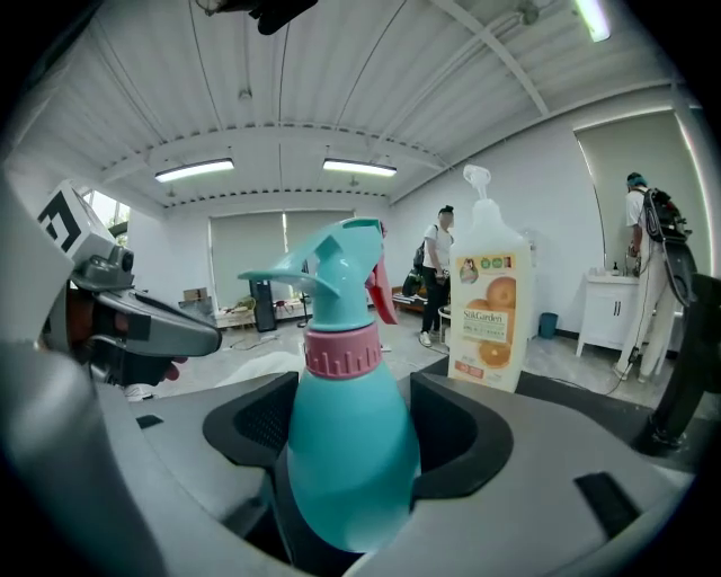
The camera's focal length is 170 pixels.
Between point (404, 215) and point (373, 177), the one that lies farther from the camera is point (404, 215).
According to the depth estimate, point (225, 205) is 289 centimetres from the camera.
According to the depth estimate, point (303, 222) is 365 centimetres from the camera.
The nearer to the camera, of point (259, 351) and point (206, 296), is point (259, 351).
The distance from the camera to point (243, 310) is 306 centimetres.
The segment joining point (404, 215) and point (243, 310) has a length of 420 centimetres.
